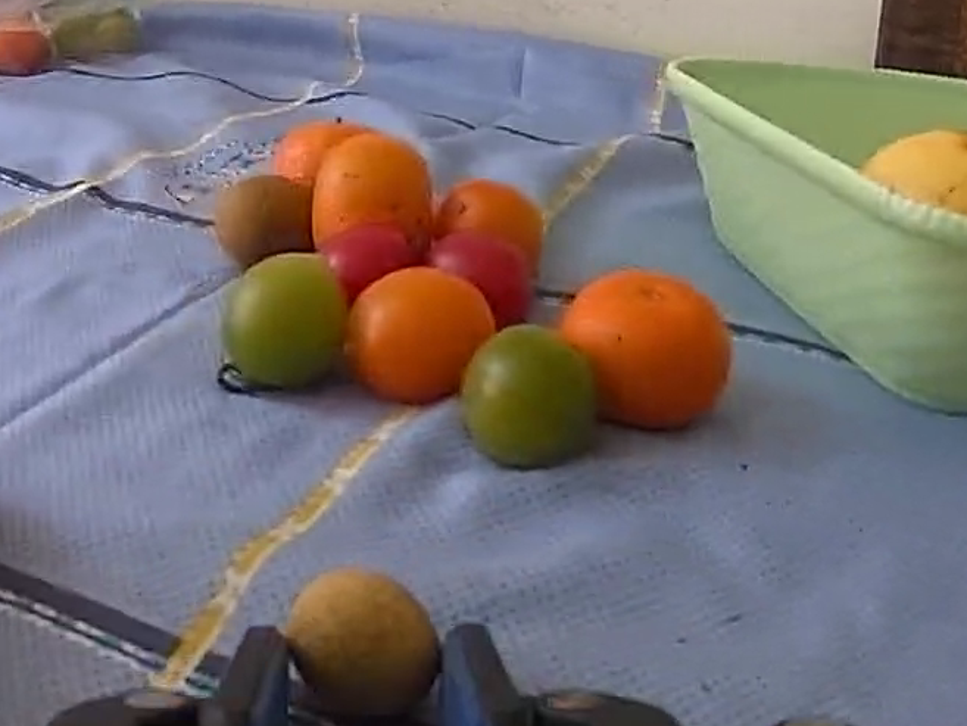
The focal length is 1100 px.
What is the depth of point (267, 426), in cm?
24.1
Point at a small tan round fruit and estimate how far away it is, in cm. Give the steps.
Pixel: (364, 639)
Opposite edges: (336, 569), (392, 720)
Apparent span = √((392 − 336)² + (720 − 569)²) = 161 px
Physical span ≈ 2.3 cm
Depth = focal length × physical span ÷ apparent span = 1100 × 2.3 ÷ 161 = 15.7 cm
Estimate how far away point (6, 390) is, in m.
0.25
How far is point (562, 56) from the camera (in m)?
0.51
